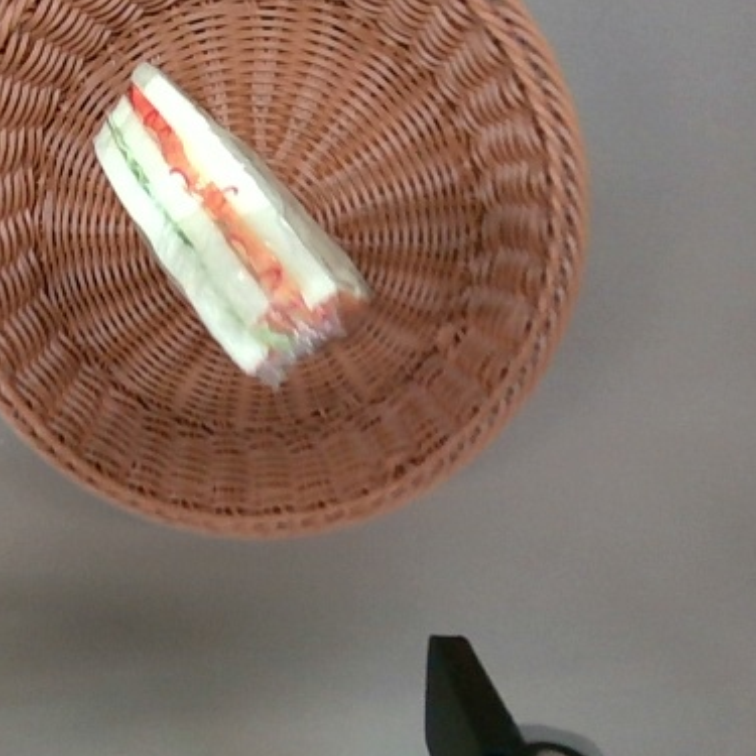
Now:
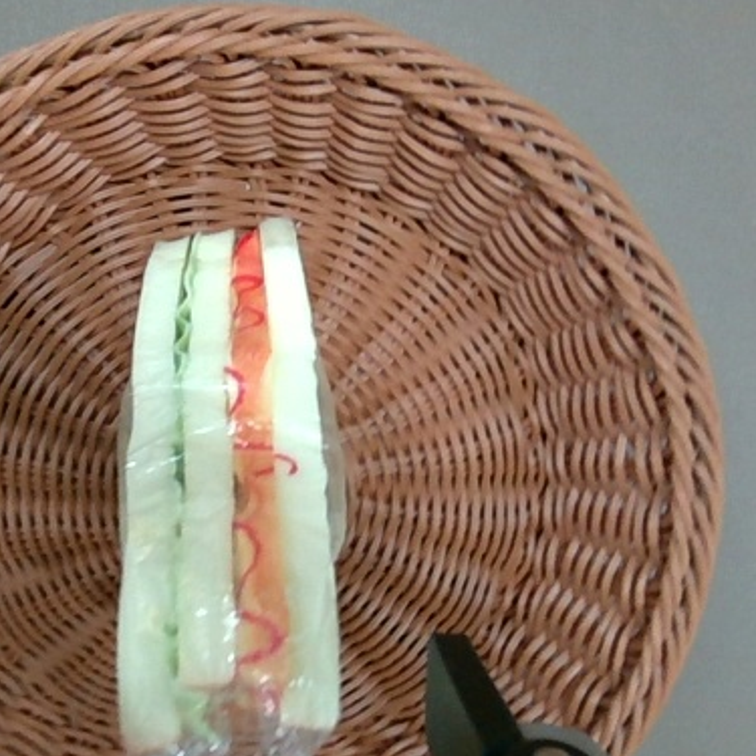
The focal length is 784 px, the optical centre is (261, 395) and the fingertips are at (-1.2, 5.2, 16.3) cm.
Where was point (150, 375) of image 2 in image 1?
[137, 207]
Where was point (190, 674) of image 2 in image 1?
[250, 318]
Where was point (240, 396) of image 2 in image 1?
[186, 178]
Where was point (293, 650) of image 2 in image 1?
[288, 270]
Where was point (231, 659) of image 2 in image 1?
[264, 298]
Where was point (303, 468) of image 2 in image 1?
[239, 185]
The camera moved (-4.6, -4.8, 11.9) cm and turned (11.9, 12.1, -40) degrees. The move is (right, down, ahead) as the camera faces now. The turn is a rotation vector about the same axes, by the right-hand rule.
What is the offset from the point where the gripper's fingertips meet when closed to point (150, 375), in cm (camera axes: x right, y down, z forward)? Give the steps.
In image 1: (137, 207)
Lens distortion: small
Corrected for the turn = (137, 207) rotated by (-11.9, -12.1, 40) degrees = (79, 266)
Shift in y = 266 - 375 = -109 px
Pixels from centre = 266 - 395 = -129 px
Depth = (focal length × move down - pixels from centre × move ahead) / shift = (784 × (-4.8) - (-129) × 11.9) / (-109) = (-3763.2 - (-1535.1)) / (-109) = -2228.1 / (-109) = 20.4 cm
Right of the camera = (x - centre x) × depth / focal length = (150 - 261) × 20.4 / 784 = -2.9 cm
Down from the camera = (y - centre y) × depth / focal length = (375 - 395) × 20.4 / 784 = -0.5 cm
From the fingertips = (right, down, depth) - fingertips = (-2.9, -0.5, 20.4) - (-1.2, 5.2, 16.3) = (-1.7, -5.7, 4.1) cm
Between the fingers? no
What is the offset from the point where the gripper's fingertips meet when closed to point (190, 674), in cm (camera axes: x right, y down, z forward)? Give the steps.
In image 1: (250, 318)
Lens distortion: small
Corrected for the turn = (250, 318) rotated by (-11.9, -12.1, 40) degrees = (93, 423)
Shift in y = 423 - 674 = -251 px
Pixels from centre = 423 - 395 = 28 px
Depth = (focal length × move down - pixels from centre × move ahead) / shift = (784 × (-4.8) - 28 × 11.9) / (-251) = (-3763.2 - 333.2) / (-251) = -4096.4 / (-251) = 16.3 cm
Right of the camera = (x - centre x) × depth / focal length = (190 - 261) × 16.3 / 784 = -1.5 cm
Down from the camera = (y - centre y) × depth / focal length = (674 - 395) × 16.3 / 784 = 5.8 cm
From the fingertips = (right, down, depth) - fingertips = (-1.5, 5.8, 16.3) - (-1.2, 5.2, 16.3) = (-0.3, 0.6, 0.0) cm
Between the fingers? yes
